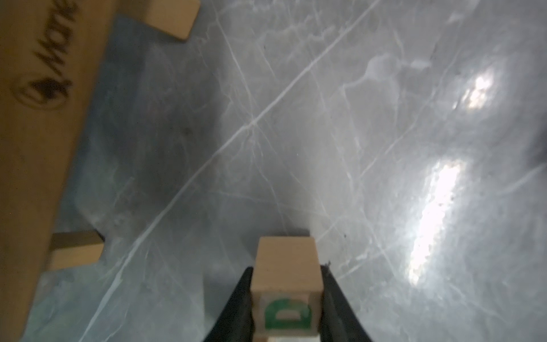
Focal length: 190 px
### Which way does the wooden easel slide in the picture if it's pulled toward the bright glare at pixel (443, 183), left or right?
Right.

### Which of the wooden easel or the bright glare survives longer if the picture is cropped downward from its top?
The bright glare.

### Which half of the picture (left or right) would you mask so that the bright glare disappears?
Right.

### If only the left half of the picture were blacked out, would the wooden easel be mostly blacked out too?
Yes.

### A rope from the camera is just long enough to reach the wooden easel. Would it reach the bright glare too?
No.

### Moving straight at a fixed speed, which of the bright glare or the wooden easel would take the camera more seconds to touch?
The bright glare.

